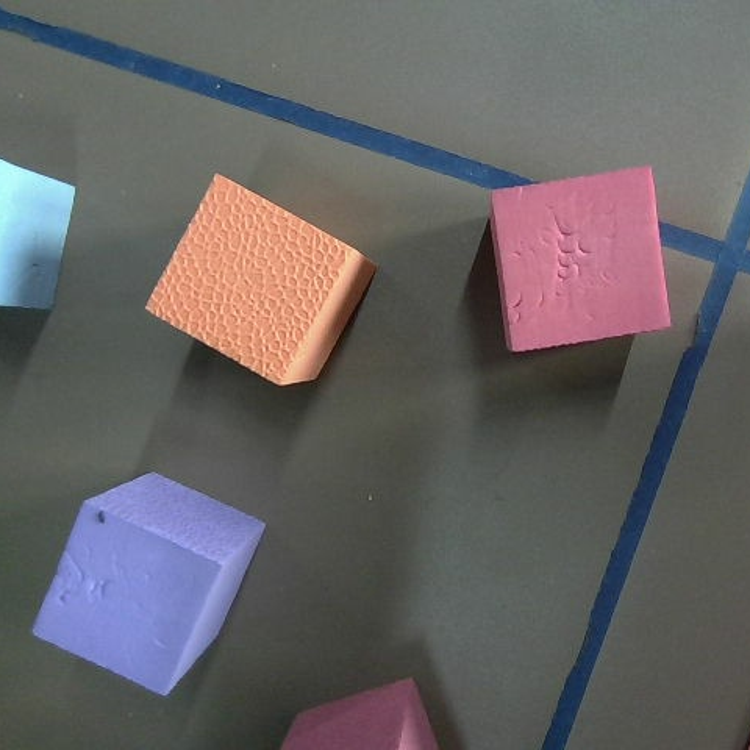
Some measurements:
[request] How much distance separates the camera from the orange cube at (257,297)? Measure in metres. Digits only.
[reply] 0.274
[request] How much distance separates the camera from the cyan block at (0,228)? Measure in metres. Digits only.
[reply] 0.293
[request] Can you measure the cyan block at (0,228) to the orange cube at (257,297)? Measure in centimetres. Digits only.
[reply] 11.5
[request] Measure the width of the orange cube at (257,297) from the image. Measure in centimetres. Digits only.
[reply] 7.6
